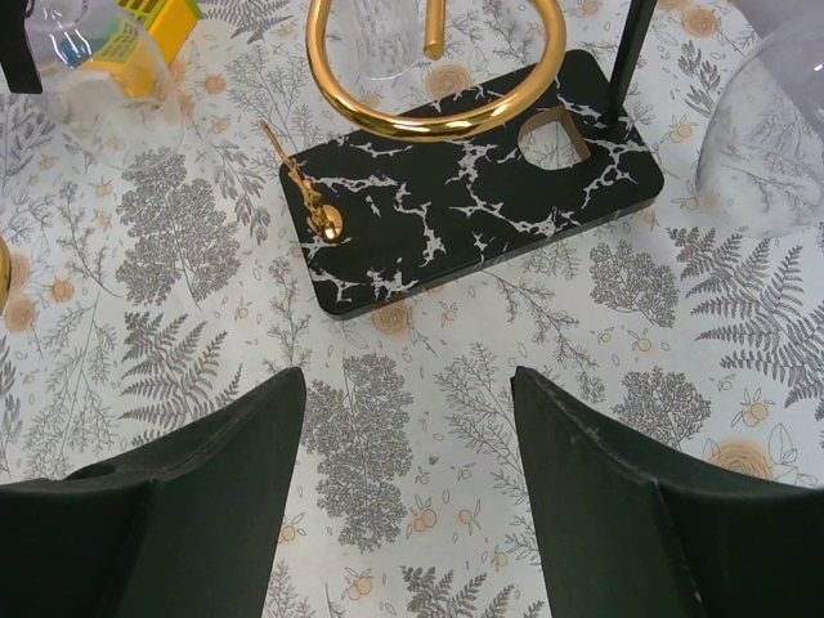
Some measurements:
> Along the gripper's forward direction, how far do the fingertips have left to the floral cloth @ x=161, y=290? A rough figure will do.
8 in.
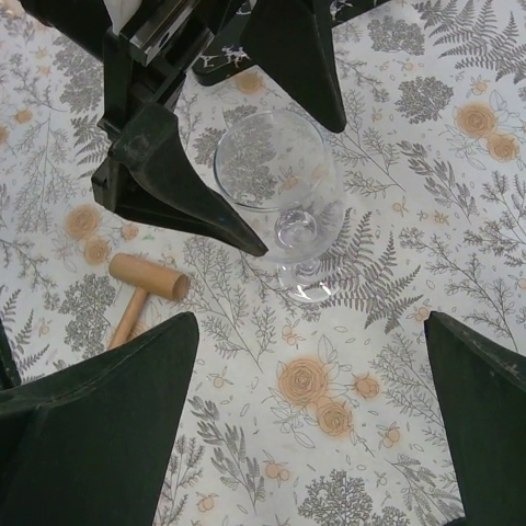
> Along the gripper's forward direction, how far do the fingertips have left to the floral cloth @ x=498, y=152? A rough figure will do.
11 in.
